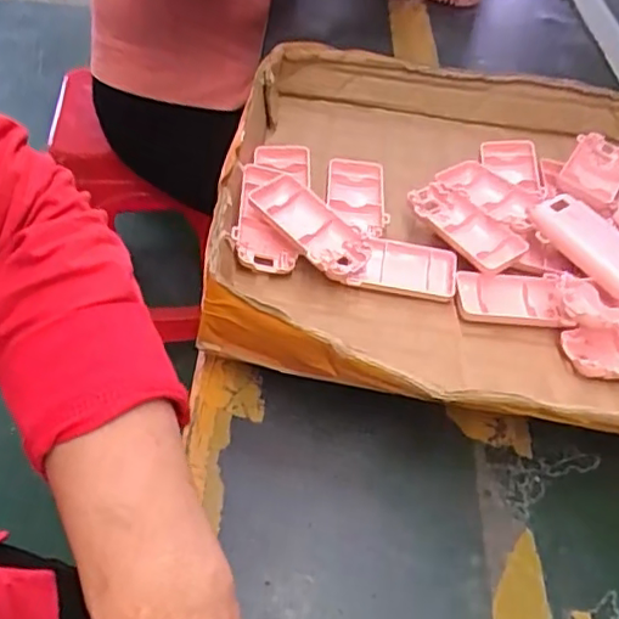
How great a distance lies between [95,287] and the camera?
29.1cm

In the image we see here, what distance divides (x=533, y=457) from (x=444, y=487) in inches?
2.39

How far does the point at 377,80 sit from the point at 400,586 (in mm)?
435

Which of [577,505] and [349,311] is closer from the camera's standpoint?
[577,505]

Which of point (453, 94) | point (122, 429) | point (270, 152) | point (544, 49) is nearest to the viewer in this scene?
point (122, 429)

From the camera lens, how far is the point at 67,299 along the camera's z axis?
285mm

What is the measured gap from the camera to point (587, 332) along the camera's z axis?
45.4cm

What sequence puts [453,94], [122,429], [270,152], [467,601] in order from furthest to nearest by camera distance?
[453,94]
[270,152]
[467,601]
[122,429]

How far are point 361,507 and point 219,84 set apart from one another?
0.638 m

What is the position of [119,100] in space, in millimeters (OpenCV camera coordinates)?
(-246, -271, 875)

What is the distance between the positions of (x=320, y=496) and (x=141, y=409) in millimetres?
145

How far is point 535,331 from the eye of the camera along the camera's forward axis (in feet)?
1.534

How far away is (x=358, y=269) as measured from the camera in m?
0.488

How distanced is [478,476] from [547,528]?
0.046 metres

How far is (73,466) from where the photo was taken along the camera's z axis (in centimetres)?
26.1

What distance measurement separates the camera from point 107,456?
0.863 ft

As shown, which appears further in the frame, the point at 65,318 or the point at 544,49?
the point at 544,49

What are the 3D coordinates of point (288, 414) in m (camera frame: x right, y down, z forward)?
(-0.013, 0.065, 0.419)

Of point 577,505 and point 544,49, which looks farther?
point 544,49

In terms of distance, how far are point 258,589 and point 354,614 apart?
1.96 inches

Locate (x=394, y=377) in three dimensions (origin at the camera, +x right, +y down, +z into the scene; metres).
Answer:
(0.046, 0.037, 0.371)

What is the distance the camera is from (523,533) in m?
0.377

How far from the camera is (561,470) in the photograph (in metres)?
0.408
